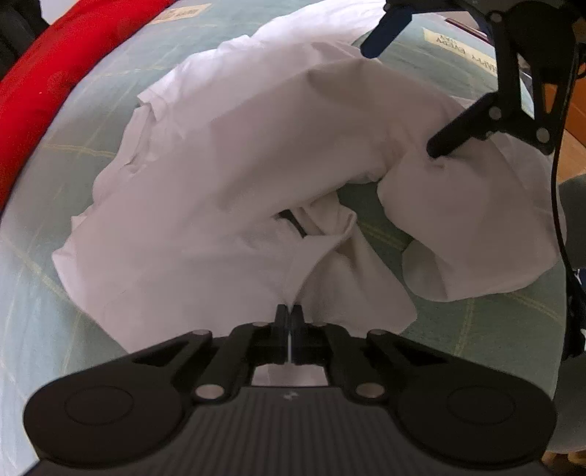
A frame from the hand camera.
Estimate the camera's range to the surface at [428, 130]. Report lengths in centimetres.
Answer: About 14.5 centimetres.
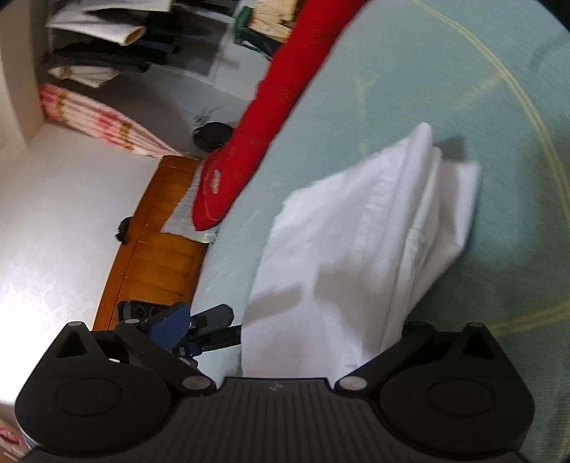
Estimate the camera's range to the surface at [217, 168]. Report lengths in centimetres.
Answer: About 113.5 centimetres.
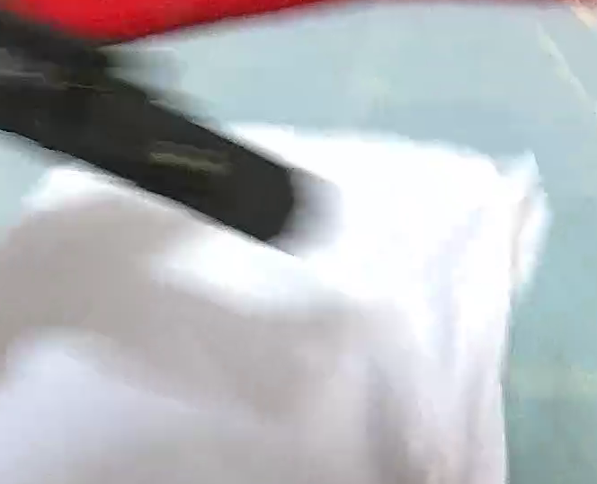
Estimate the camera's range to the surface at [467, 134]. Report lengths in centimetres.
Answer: About 36.2 centimetres.
